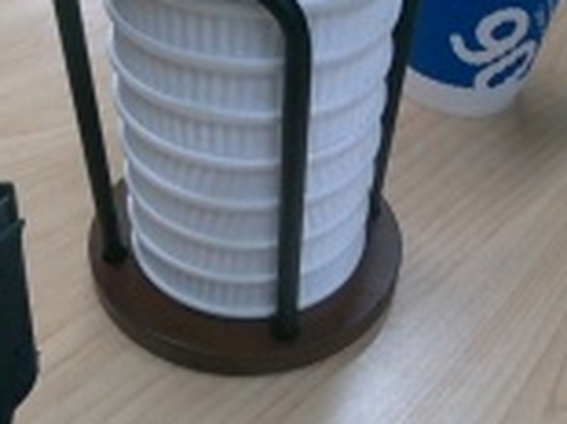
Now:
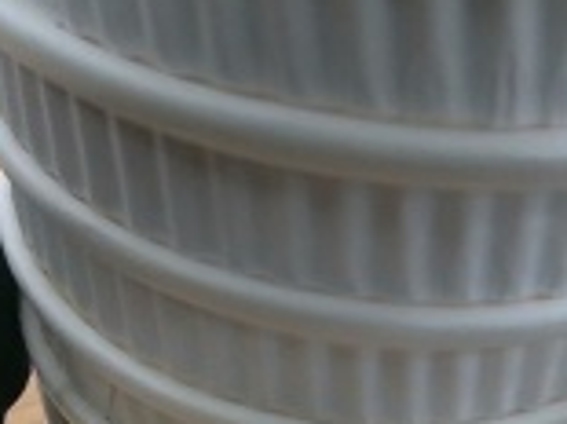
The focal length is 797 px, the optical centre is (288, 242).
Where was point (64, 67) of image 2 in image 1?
out of view
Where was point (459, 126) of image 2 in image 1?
out of view
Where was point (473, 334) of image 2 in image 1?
out of view
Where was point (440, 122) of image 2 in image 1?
out of view
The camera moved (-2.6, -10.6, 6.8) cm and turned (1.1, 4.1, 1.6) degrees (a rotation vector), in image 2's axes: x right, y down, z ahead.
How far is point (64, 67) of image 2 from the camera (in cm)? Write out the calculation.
Match in image 1: out of view, so can't triangulate
Depth ≈ 5.0 cm
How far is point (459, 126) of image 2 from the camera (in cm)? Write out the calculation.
Match in image 1: out of view, so can't triangulate
Depth ≈ 4.5 cm
